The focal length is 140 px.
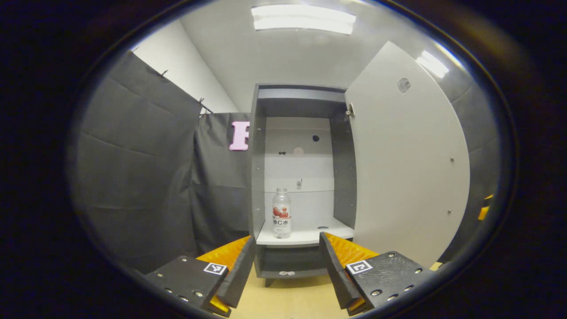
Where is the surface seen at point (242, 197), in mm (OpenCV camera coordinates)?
(-319, 331, 1067)

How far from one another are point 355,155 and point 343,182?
0.549ft

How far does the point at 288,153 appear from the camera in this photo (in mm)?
740

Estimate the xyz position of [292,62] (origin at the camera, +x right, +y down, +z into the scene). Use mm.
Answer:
(155, -1794, 1731)

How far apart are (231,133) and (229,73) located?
168.1 centimetres

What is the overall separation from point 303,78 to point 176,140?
2.288 metres

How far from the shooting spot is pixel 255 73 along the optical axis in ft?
6.606

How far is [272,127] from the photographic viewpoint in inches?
30.16

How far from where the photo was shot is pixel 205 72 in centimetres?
159.1

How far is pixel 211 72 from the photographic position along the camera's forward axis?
1.769 meters

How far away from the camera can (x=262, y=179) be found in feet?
2.093

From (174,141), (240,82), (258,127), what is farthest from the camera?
(240,82)

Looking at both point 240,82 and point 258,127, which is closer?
point 258,127

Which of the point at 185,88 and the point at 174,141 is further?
the point at 185,88

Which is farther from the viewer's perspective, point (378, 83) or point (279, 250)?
point (279, 250)

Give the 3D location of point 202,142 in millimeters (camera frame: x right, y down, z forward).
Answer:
(-745, -195, 1157)

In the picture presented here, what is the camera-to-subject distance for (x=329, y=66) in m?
1.734

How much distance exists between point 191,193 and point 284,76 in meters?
2.445

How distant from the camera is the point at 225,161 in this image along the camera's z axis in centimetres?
116.2

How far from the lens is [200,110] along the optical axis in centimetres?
125.3

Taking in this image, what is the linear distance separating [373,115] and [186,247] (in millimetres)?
1418

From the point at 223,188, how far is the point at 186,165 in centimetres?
39.7

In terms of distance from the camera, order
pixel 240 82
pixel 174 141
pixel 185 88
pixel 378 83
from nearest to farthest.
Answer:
pixel 378 83, pixel 174 141, pixel 185 88, pixel 240 82
